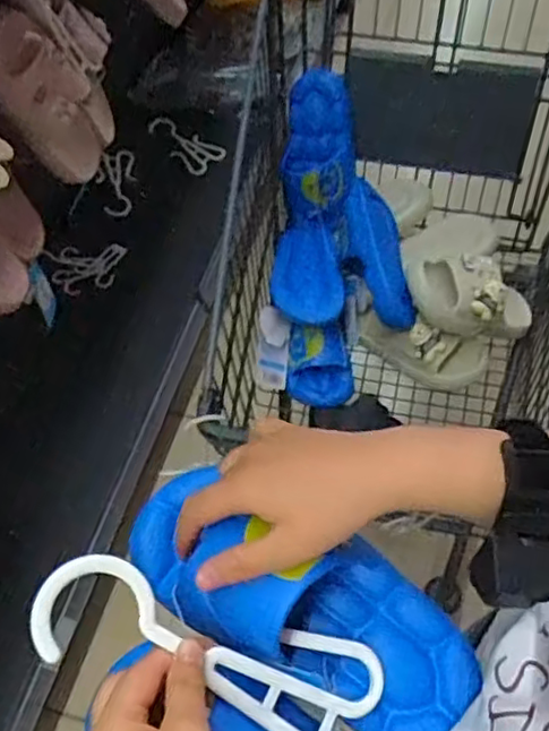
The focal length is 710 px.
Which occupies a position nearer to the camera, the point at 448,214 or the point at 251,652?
the point at 251,652

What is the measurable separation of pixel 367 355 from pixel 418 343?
10.0cm

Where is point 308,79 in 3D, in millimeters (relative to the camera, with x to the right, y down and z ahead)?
(48, -389, 980)

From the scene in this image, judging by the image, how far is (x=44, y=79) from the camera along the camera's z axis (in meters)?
0.949

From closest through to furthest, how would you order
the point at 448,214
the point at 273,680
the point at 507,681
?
the point at 507,681
the point at 273,680
the point at 448,214

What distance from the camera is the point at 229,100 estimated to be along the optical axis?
1.757 metres

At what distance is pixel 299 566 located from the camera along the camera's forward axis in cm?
37.8

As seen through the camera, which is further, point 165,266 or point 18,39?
point 165,266

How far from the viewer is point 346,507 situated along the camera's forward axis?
37.6 cm

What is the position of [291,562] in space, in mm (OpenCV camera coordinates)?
(10, 107, 378)

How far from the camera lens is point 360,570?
1.411 ft

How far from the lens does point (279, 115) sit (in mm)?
995

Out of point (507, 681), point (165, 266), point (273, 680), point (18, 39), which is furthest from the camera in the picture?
point (165, 266)

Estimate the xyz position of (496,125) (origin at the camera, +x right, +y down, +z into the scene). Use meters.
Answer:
(0.332, -0.358, 1.054)

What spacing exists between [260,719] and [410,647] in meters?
0.101

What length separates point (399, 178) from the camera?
1.100m

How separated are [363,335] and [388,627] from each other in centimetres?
64.6

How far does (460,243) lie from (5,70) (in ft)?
2.288

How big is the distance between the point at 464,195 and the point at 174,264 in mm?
819

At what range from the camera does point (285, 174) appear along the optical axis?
3.431 feet

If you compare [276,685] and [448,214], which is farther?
[448,214]

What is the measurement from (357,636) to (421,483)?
11.6 centimetres

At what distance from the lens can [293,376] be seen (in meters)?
0.979
